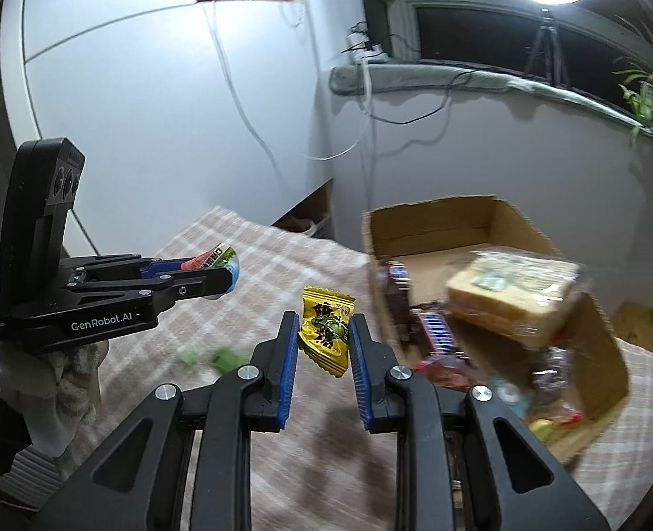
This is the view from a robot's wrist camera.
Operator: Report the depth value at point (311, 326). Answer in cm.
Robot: 12.5 cm
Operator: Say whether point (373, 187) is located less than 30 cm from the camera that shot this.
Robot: No
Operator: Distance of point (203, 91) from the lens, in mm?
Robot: 366 mm
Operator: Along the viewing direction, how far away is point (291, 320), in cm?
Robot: 11.2 cm
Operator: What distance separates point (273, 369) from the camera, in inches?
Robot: 3.2 in
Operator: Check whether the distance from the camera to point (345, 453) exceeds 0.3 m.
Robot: No
